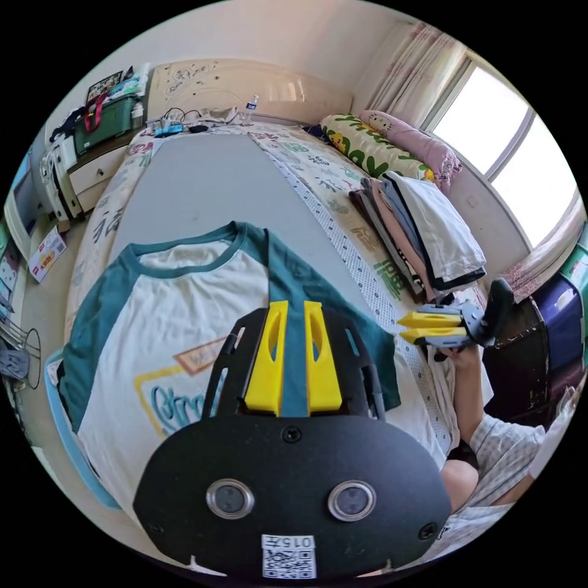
closer: the spot at pixel (382, 348) or the spot at pixel (172, 406):
the spot at pixel (172, 406)
closer: the spot at pixel (199, 176) or the spot at pixel (185, 367):
the spot at pixel (185, 367)
closer: the spot at pixel (237, 235) or the spot at pixel (223, 316):
the spot at pixel (223, 316)
closer: the shirt at (183, 319) or the spot at pixel (396, 356):
the shirt at (183, 319)
Distance (the shirt at (183, 319), the spot at pixel (223, 316)):
0.058 meters
distance from the spot at pixel (382, 348) to the spot at pixel (185, 367):
0.297 meters
3D dist the spot at pixel (396, 356) to the spot at pixel (237, 235):
0.364 meters
